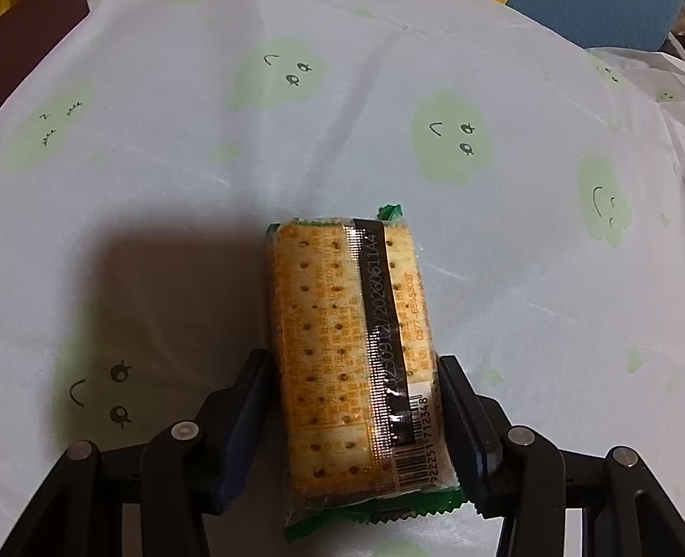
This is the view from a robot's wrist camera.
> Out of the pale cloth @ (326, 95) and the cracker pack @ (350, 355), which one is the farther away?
The pale cloth
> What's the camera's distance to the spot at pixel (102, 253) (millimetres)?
Roughly 122 millimetres
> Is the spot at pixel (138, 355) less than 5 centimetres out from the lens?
No
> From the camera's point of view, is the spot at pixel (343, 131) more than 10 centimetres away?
Yes
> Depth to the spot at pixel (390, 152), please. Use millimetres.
Roughly 159 millimetres
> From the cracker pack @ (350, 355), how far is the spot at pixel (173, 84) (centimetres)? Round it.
Roughly 16 centimetres
